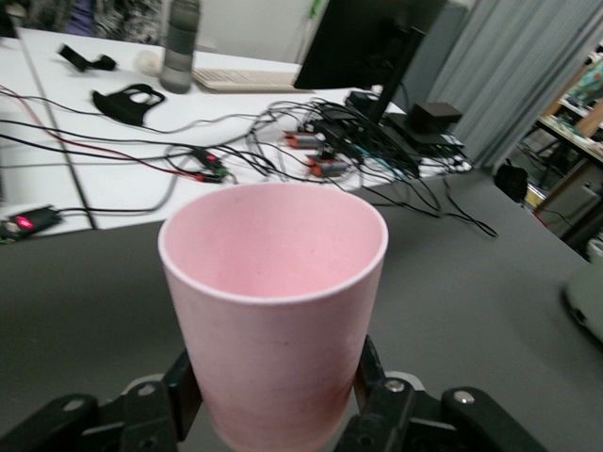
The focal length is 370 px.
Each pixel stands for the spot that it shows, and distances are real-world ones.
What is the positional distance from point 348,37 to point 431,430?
0.854 meters

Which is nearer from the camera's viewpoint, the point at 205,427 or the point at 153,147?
the point at 205,427

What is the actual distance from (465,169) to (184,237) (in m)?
1.259

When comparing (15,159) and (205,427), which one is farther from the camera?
(15,159)

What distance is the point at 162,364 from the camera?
0.433m

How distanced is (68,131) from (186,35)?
354 mm

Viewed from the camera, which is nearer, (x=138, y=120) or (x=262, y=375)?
(x=262, y=375)

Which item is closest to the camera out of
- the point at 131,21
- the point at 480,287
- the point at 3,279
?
the point at 3,279

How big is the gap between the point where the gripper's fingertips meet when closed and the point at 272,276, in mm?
44

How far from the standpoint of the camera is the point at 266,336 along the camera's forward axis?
85mm

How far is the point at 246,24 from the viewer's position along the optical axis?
7.402ft

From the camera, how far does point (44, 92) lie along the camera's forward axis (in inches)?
28.63

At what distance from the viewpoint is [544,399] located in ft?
2.010

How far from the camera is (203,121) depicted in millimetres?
865

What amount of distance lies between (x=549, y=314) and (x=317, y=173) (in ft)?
1.989

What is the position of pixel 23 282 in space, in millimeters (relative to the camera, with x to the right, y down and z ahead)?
(-345, 64, 443)

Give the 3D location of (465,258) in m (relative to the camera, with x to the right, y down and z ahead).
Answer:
(0.371, 0.065, 0.837)

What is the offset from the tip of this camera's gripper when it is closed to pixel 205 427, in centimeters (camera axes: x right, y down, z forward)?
(-9.9, 15.6, 23.7)

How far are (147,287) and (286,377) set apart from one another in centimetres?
45.6

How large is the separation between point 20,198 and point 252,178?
1.298 feet

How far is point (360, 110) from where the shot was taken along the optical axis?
114.7 cm

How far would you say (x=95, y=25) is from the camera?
1256 mm

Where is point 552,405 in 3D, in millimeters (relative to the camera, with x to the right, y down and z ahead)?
(418, 296, 611)

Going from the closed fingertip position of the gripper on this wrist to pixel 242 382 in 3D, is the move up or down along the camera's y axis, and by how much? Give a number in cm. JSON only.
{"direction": "up", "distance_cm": 2.1}

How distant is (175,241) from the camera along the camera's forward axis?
0.385 feet

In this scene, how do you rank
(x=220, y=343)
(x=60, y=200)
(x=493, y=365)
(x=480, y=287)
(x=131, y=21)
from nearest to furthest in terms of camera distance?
(x=220, y=343), (x=60, y=200), (x=493, y=365), (x=480, y=287), (x=131, y=21)

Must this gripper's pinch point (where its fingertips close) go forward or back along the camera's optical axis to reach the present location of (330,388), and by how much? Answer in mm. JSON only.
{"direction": "back", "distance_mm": 56}
